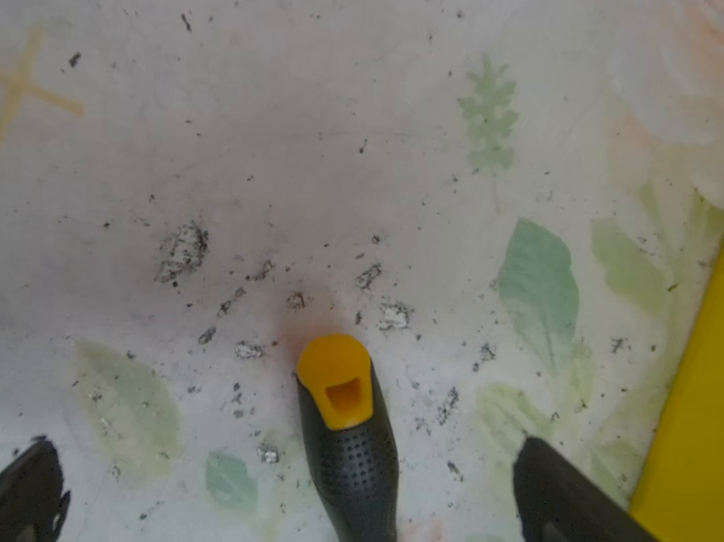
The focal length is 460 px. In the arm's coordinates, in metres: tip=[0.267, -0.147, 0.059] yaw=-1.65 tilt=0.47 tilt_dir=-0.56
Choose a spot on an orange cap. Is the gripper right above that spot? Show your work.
Orange cap: pixel (337, 380)
Spot straight below the gripper: (253, 378)
Gap right in the picture ~ 0.020 m
Gap up in the picture ~ 0.006 m
Picture right, in the arm's axes = (cos(yaw), sin(yaw)) = (cos(-1.65), sin(-1.65)) = (-0.079, -0.997)
Picture up, in the arm's axes = (-sin(yaw), cos(yaw)) = (0.997, -0.079)
Move = gap right * picture right + gap up * picture up = 0.020 * (-0.079, -0.997) + 0.006 * (0.997, -0.079) = (0.004, -0.020) m
Goal = tip + move = (0.267, -0.147) + (0.004, -0.020) = (0.271, -0.167) m
Distance to move = sqrt(0.004**2 + (-0.020)**2) = 0.02040 m
Lined up (within 0.02 m)? 0.02040 >= 0.02, so no
